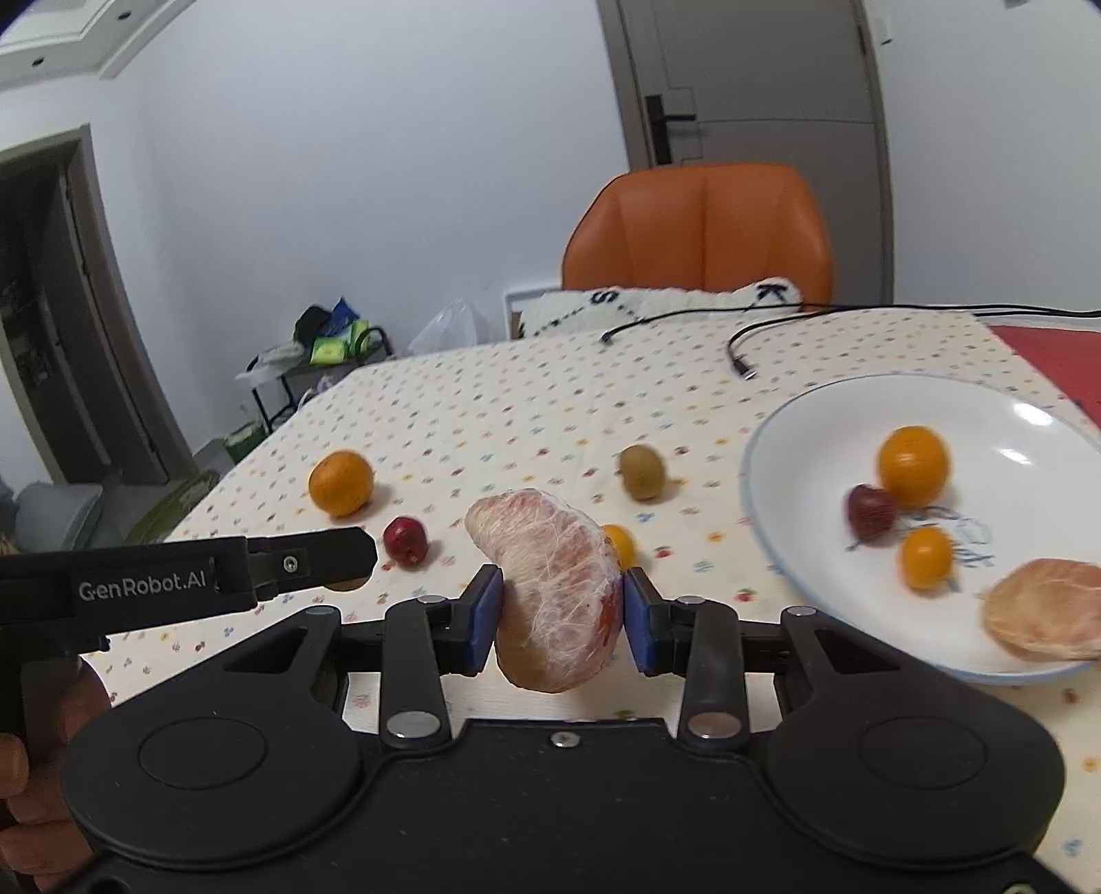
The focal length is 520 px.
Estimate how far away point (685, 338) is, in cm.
46.7
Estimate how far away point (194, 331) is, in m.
2.01
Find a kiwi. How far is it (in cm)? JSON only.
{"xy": [641, 472], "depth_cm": 25.6}
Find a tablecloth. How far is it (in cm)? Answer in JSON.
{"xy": [481, 412], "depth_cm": 40.1}
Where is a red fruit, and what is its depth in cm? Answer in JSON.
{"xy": [870, 513], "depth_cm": 18.9}
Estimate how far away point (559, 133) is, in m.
1.43
